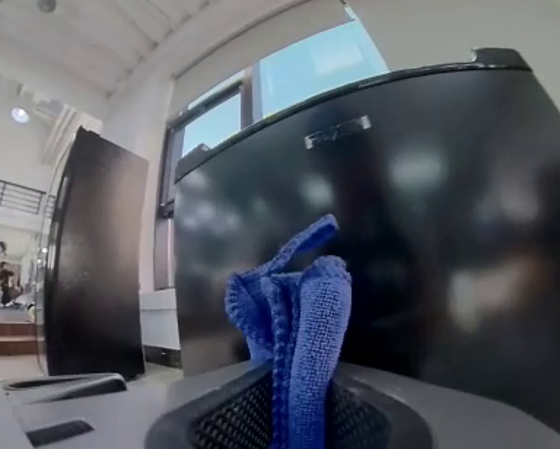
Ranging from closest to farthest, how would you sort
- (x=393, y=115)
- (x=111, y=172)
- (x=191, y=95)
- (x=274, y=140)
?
(x=393, y=115) → (x=274, y=140) → (x=111, y=172) → (x=191, y=95)

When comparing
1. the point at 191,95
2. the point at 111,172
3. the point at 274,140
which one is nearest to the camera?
the point at 274,140

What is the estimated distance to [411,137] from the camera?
0.438ft

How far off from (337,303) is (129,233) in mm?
1086

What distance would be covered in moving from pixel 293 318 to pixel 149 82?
103.45 inches

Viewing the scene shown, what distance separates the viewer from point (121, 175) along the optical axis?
92.0cm

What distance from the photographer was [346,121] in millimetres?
157

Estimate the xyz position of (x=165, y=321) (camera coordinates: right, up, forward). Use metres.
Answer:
(-0.575, -0.467, 0.964)

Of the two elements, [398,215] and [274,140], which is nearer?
[398,215]

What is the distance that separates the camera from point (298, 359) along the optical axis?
72 mm

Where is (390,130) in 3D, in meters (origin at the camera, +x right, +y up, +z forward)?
(0.076, 0.068, 0.141)

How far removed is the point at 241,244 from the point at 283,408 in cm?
12.9

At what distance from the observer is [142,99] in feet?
5.901

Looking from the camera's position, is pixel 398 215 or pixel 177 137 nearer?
pixel 398 215

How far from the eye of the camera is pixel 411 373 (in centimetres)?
10.3

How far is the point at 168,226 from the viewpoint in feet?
5.550

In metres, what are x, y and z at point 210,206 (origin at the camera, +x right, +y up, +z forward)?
(-0.067, 0.018, 0.209)

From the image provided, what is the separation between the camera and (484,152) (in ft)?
0.363

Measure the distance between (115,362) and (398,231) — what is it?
1.078 meters

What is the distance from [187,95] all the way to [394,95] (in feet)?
7.173

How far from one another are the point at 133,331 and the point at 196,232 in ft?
3.011

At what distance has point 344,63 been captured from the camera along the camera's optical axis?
117.5 cm
